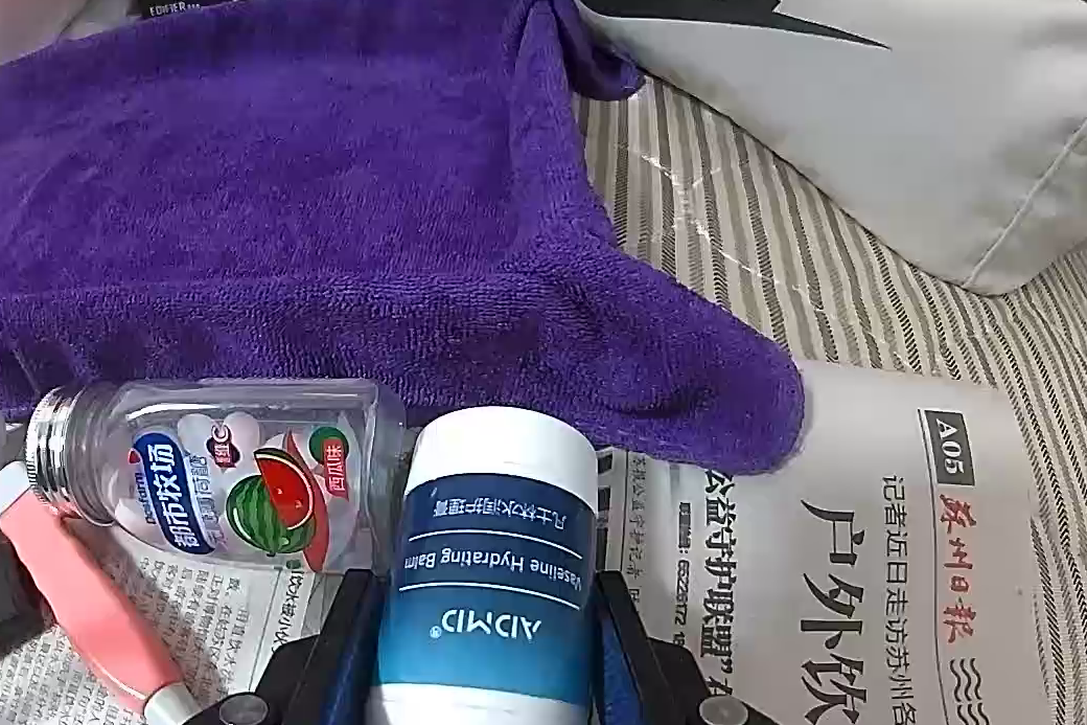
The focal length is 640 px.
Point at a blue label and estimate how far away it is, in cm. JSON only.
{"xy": [490, 586], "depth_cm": 9.0}
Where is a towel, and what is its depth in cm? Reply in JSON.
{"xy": [333, 180], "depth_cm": 19.7}
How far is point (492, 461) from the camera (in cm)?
10.2
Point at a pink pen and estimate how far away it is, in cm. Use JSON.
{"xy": [124, 653], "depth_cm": 10.6}
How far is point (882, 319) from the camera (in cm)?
17.0
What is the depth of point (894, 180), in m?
0.170
